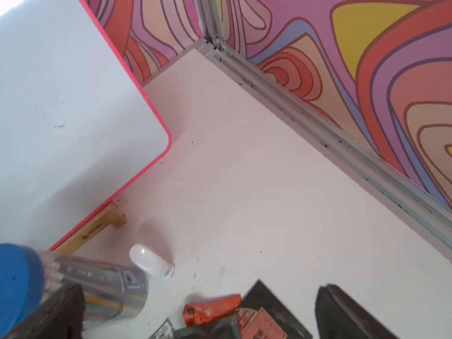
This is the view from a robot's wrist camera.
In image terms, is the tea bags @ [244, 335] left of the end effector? no
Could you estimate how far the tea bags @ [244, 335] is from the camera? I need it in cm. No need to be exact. 30 cm
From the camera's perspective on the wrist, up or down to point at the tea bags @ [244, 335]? down
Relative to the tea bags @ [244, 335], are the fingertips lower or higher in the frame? higher
